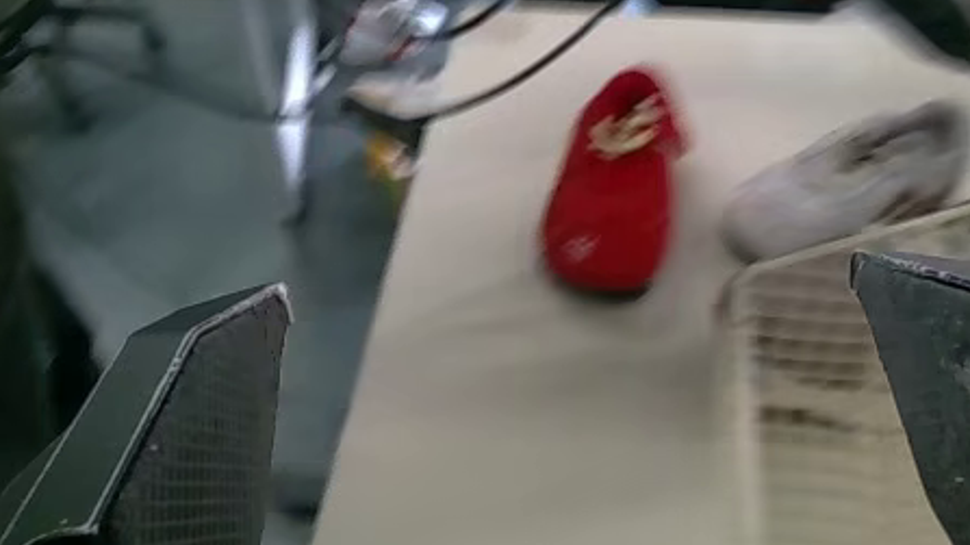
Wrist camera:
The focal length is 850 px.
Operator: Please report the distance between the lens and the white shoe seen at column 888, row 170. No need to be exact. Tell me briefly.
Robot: Close to 47cm.
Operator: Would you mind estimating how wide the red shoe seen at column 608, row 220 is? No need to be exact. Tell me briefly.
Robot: Approximately 7cm.
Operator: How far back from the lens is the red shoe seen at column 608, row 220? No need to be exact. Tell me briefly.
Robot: Estimated at 47cm.
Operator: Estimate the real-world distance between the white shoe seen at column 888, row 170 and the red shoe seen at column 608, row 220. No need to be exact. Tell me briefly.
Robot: Roughly 16cm in a straight line.
